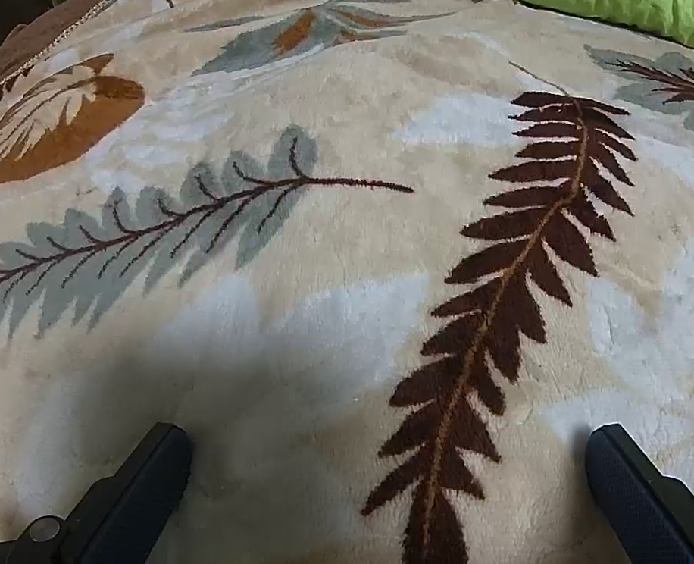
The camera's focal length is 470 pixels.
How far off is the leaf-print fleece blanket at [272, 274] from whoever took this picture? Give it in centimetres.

roughly 14.1 cm

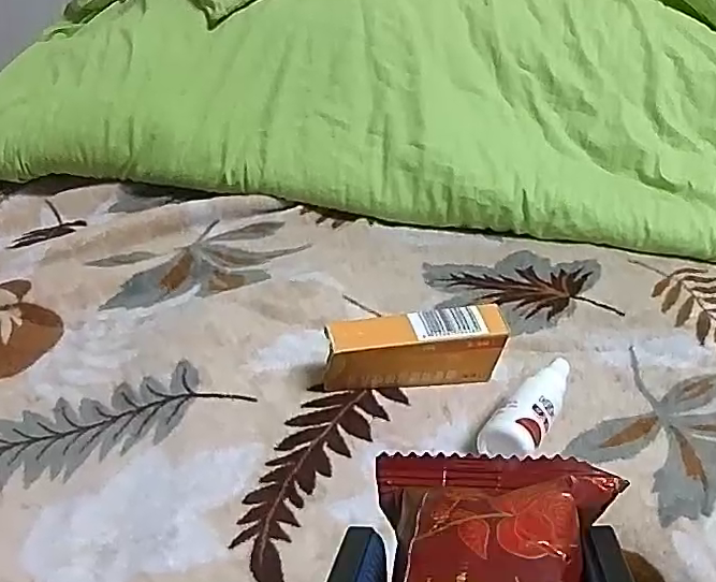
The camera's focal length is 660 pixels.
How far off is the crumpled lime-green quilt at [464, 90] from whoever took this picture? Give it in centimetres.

roughly 62.7 cm

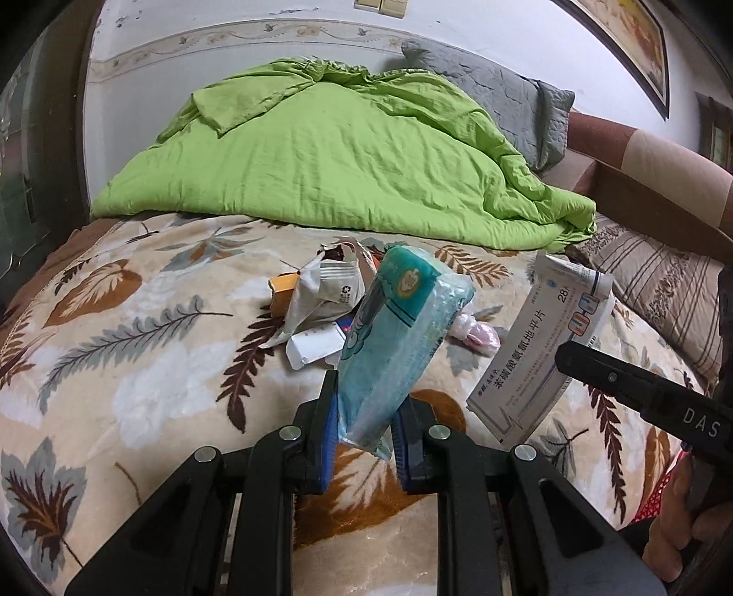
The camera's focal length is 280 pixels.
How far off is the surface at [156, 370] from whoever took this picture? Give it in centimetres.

roughly 19.1 cm

